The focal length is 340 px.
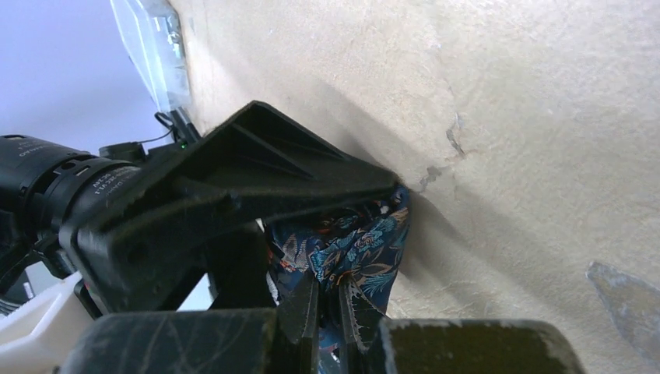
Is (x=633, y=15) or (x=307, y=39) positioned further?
(x=307, y=39)

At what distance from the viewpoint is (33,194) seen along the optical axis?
0.163 metres

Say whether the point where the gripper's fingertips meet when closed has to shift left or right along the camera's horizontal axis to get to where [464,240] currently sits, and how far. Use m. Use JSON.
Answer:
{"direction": "right", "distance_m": 0.058}

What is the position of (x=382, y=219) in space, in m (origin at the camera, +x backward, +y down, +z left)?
(-0.148, 0.012, -0.020)

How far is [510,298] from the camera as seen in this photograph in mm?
136

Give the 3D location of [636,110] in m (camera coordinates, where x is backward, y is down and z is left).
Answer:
(-0.084, -0.020, -0.076)

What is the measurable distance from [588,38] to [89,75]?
810mm

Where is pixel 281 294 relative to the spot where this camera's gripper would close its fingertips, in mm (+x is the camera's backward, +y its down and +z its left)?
(-13, 13, 23)

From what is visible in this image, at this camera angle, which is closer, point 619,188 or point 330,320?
point 619,188

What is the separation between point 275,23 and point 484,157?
0.163 metres

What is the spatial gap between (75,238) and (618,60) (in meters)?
0.158

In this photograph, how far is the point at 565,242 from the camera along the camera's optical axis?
110 millimetres

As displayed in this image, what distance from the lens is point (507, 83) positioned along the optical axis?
0.108 meters

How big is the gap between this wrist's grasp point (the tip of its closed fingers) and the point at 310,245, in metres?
0.017

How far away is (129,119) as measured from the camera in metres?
0.755

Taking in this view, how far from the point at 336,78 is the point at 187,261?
0.120 meters

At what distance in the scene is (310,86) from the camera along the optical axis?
0.208m

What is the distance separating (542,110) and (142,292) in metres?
0.159

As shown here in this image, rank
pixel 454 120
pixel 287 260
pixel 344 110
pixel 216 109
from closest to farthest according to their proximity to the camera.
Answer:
pixel 454 120 < pixel 287 260 < pixel 344 110 < pixel 216 109

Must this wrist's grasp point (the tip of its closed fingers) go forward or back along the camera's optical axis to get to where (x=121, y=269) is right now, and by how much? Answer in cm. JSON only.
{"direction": "back", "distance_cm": 4.1}

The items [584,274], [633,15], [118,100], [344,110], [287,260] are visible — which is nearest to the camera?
[633,15]

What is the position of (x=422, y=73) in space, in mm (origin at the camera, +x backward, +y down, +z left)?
(-135, -47, -34)

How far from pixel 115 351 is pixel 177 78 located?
49.5 cm

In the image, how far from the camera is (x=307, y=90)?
0.695ft

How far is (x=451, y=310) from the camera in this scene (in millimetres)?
169

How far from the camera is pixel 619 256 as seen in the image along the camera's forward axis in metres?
0.098

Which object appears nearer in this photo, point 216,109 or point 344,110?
point 344,110
